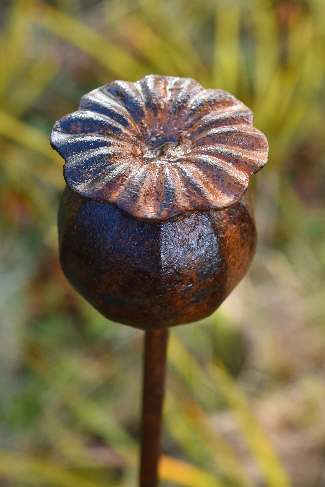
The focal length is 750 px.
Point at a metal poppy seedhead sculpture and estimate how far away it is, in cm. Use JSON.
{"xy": [158, 197], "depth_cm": 21.0}
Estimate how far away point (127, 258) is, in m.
0.220
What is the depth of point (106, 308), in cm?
23.0
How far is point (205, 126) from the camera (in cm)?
22.8
